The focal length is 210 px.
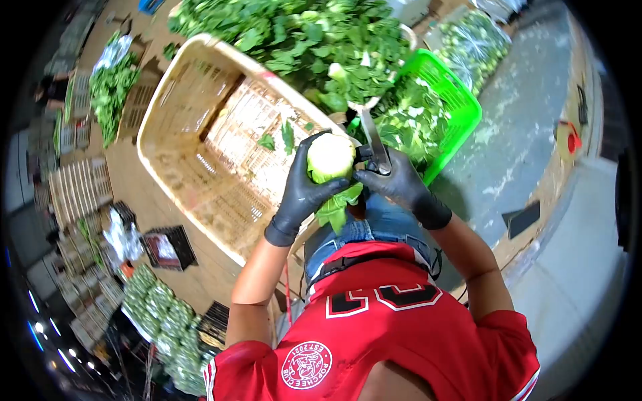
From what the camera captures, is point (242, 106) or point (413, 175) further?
point (242, 106)

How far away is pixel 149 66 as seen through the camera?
1.06m

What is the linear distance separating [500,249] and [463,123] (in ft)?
2.43

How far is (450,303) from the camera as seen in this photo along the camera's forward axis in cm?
18.8

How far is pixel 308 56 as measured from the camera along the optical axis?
0.55 m

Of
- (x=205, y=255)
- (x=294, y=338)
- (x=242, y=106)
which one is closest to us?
(x=294, y=338)

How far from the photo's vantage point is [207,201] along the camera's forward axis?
63.7 cm

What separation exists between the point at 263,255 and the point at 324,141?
0.20m

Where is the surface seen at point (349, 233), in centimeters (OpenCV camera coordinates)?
(6.8, 7.3, 44.8)

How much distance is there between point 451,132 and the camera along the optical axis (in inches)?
37.25

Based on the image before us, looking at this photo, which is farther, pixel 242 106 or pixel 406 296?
pixel 242 106

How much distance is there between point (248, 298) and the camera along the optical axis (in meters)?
0.31

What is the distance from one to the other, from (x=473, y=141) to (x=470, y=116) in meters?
0.14

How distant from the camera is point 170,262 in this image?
5.097ft

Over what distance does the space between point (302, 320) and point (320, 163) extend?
0.654 ft

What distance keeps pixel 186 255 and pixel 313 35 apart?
183.9 cm

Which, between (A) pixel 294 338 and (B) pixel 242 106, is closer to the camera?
(A) pixel 294 338

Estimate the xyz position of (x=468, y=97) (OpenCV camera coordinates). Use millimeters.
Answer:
(807, -557, 784)

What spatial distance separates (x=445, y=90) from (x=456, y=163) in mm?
464

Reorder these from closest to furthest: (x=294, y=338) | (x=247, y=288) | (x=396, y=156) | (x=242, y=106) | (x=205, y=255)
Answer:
(x=294, y=338)
(x=396, y=156)
(x=247, y=288)
(x=242, y=106)
(x=205, y=255)

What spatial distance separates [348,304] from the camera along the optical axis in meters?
0.21

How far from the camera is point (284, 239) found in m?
0.31

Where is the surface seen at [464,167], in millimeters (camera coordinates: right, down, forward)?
(719, -164, 815)
